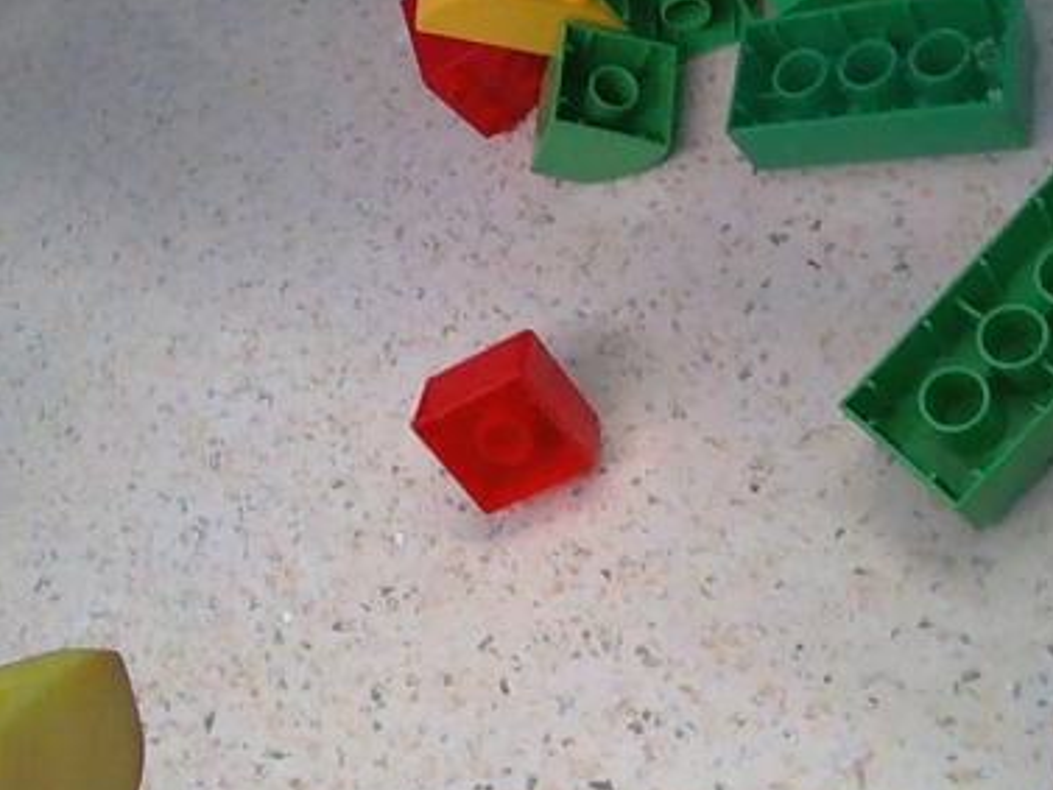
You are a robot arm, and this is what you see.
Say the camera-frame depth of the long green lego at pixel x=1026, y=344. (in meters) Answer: 0.212 m.
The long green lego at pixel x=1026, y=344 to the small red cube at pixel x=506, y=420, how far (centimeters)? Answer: 11.3 cm.
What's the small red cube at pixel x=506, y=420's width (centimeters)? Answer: 3.7 cm.
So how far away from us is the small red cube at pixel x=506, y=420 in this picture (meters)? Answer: 0.252 m.
